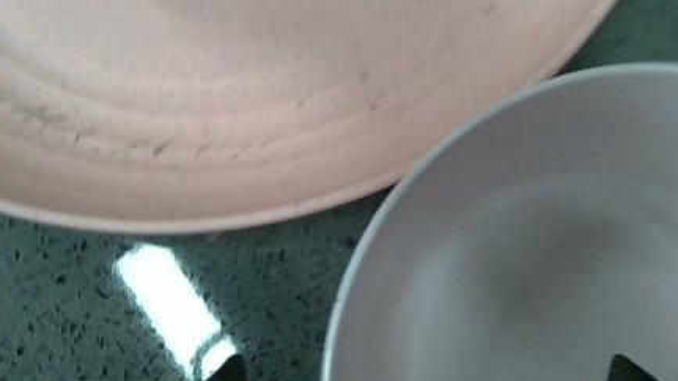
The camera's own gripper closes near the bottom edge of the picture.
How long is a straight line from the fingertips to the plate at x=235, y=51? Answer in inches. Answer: 3.8
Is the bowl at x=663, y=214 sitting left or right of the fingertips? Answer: right
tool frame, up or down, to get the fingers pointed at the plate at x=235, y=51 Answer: up
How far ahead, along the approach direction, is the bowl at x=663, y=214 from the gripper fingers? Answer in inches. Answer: 2.4
